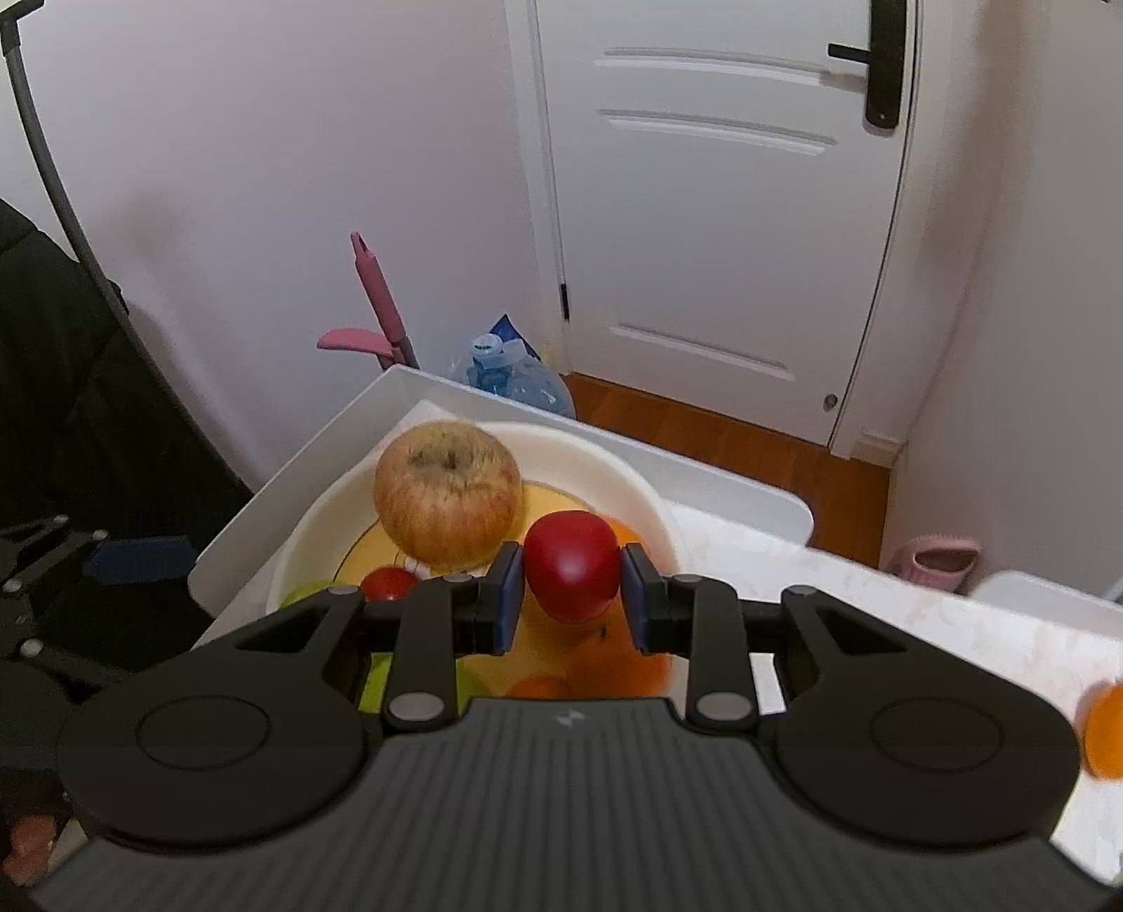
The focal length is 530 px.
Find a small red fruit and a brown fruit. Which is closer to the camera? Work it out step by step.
Small red fruit: at (570, 552), depth ≈ 13.4 cm
Brown fruit: at (446, 483), depth ≈ 22.3 cm
Depths: 13.4 < 22.3
Closer to the camera: small red fruit
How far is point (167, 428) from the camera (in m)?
0.477
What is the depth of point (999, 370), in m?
0.590
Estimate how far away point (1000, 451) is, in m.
0.536
